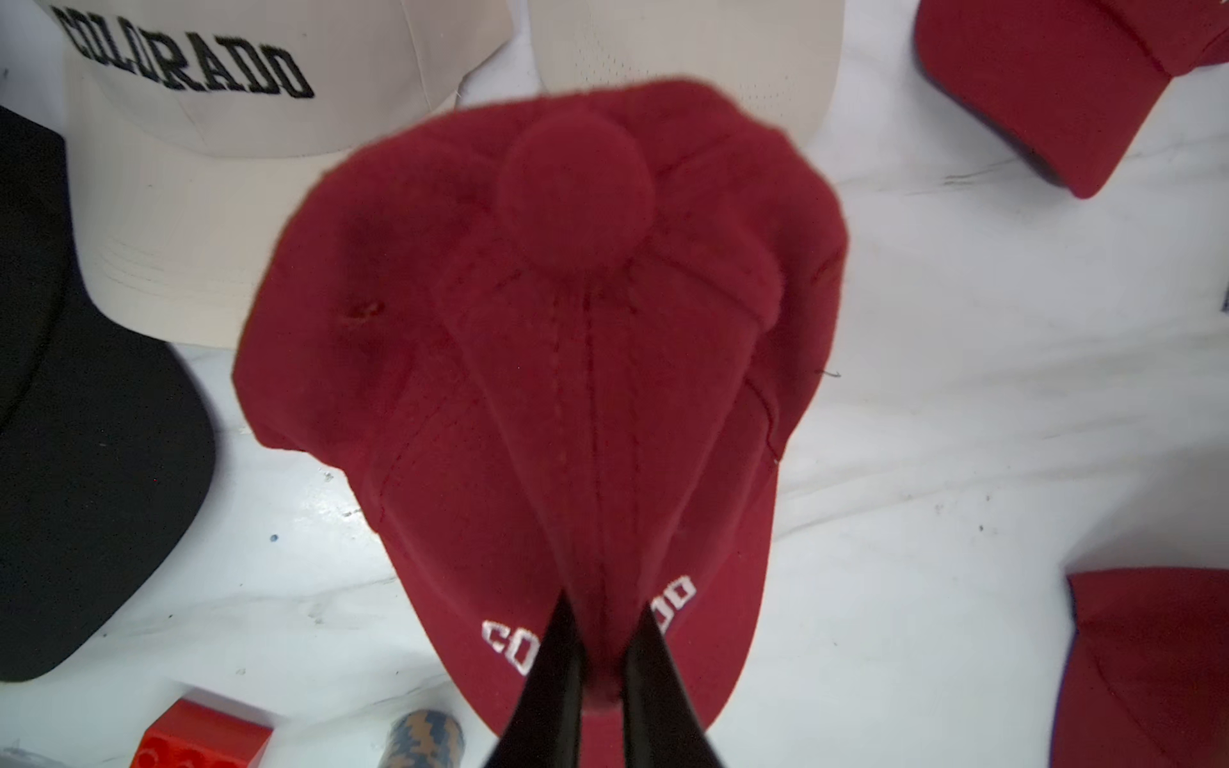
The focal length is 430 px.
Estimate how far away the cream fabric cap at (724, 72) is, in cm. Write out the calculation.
Physical span ≈ 16.5 cm
Edges: (539, 72), (836, 72)
Span in pixels = 836 − 539 = 297 px
Distance from the camera = focal length × physical span / span in pixels = 430 × 16.5 / 297 = 23.9 cm
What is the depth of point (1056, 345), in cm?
27.2
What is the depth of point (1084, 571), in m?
0.27
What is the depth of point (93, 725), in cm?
20.9
